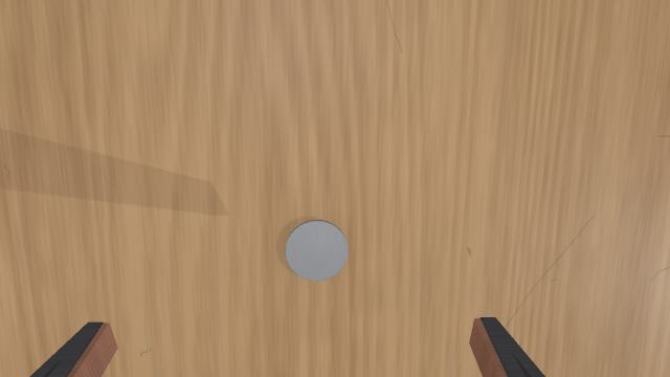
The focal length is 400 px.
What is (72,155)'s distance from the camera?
14.6 centimetres

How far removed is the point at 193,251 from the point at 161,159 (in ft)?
0.123

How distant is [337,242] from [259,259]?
0.105 ft

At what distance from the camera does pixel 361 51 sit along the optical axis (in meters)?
0.146

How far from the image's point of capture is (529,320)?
0.169 m

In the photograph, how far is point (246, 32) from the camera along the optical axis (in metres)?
0.142

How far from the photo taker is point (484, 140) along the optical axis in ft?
0.507

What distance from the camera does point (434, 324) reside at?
0.166 m

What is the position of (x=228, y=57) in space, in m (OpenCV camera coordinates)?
(-0.039, -0.048, 0.143)

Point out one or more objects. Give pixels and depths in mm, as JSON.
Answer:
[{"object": "coin", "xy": [316, 250], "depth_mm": 156}]

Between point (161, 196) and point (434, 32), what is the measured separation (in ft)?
0.392

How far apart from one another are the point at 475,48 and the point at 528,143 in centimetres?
4.3

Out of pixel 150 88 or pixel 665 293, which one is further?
pixel 665 293

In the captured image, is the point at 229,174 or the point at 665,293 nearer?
the point at 229,174

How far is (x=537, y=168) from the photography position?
0.518ft

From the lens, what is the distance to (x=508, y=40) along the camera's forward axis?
0.488ft

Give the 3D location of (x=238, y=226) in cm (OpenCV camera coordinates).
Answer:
(-3.8, 1.5, 15.4)
